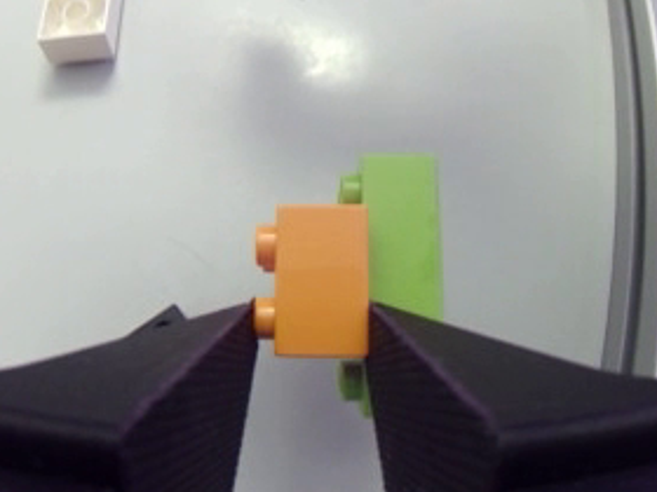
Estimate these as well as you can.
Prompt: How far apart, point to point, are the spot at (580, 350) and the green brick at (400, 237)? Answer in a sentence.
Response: I get 11.7 centimeters.

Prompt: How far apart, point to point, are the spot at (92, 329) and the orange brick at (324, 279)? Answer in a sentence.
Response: I get 10.7 centimeters.

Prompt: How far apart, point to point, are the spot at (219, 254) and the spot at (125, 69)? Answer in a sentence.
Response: I get 9.4 centimeters.

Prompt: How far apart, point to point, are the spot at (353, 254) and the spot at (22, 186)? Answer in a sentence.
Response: I get 14.9 centimeters.

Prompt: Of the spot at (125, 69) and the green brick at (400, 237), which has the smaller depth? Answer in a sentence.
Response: The nearer one is the green brick at (400, 237).

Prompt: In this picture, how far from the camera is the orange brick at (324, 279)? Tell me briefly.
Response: Approximately 12.4 centimeters.

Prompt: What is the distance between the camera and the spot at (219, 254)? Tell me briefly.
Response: About 19.6 centimeters.

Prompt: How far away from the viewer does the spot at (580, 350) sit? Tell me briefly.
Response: Close to 20.3 centimeters.

